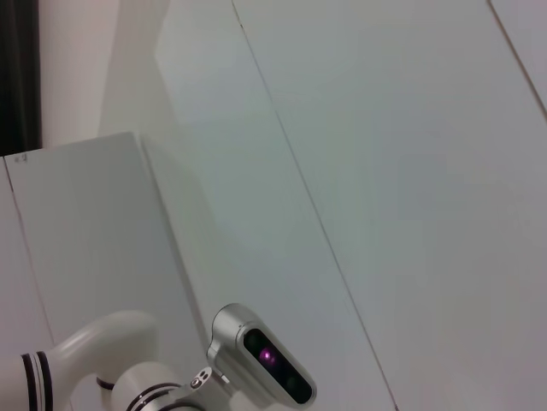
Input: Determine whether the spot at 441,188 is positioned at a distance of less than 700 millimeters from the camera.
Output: yep
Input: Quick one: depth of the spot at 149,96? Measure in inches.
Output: roughly 45.6 inches
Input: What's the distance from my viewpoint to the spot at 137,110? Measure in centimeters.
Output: roughly 128.1 centimeters
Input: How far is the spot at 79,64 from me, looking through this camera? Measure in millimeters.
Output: roughly 1604 millimeters
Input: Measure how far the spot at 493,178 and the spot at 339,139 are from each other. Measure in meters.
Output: roughly 0.203 meters
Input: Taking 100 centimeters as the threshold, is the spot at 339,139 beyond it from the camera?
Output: nope
